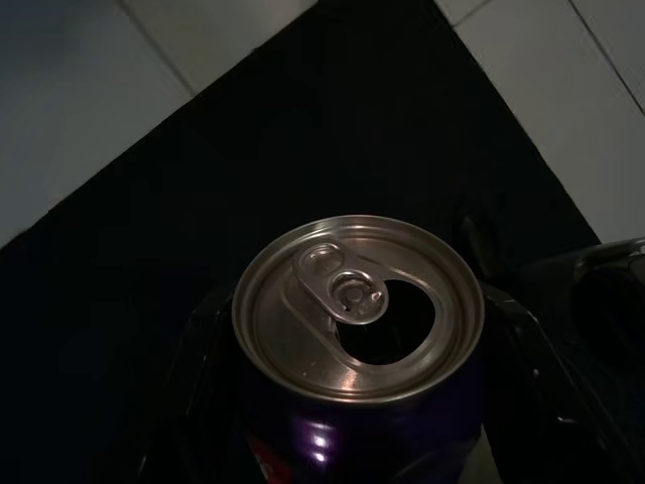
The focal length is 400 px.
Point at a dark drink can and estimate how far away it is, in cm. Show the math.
Pixel: (359, 312)
Endpoints: (243, 349), (476, 349)
Apparent size = 476 - 243 = 233 px
Physical size ≈ 4.1 cm
Depth = focal length × physical size / apparent size = 400 × 4.1 / 233 = 7.0 cm
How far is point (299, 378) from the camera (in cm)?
7.0
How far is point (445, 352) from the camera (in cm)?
7.2
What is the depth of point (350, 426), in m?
0.065
